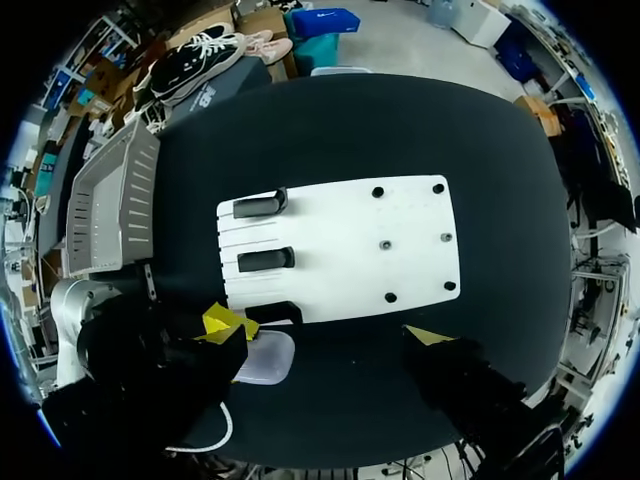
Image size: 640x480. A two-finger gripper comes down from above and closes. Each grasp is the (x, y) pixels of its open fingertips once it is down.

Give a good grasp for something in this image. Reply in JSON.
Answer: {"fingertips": [[263, 191], [267, 226]]}

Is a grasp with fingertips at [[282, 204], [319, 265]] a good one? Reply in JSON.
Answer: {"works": false, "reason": "slips"}

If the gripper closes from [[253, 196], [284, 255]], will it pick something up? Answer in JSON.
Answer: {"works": false, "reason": "finger_hits_object"}

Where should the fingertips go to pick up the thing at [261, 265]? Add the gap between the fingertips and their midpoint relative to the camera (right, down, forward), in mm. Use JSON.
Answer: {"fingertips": [[268, 240], [273, 277]], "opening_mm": 42, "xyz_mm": [-61, 9, 234]}

